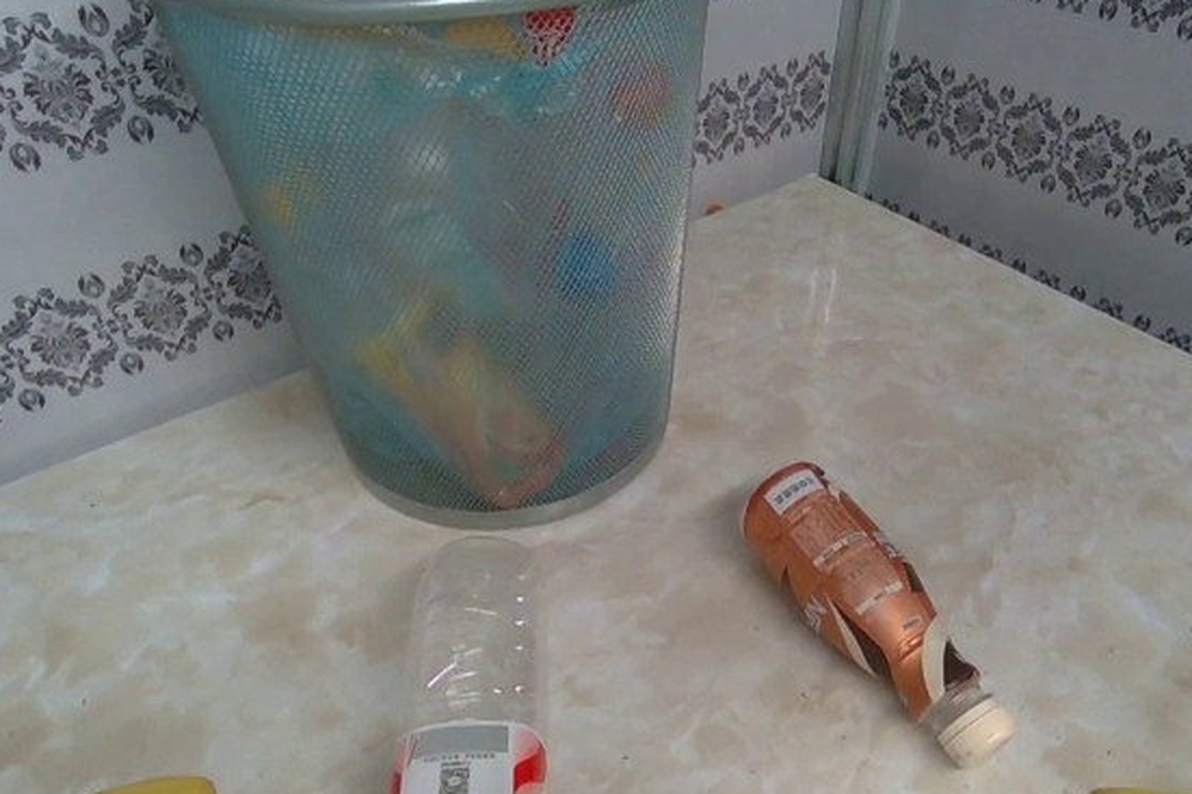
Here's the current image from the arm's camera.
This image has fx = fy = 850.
The brown-labelled bottle at (862, 596) — real length?
Answer: Looks like 16.3 cm.
how far away is the brown-labelled bottle at (862, 596) from the camera in this shot
Answer: 39.7 cm from the camera.
Which is the more distant of the bench at (1089, 422) and the red-and-white label at (468, 747)?
Answer: The more distant is the bench.
Would you mind estimating how wide the brown-labelled bottle at (862, 596) is?
Answer: 5.2 cm, roughly.
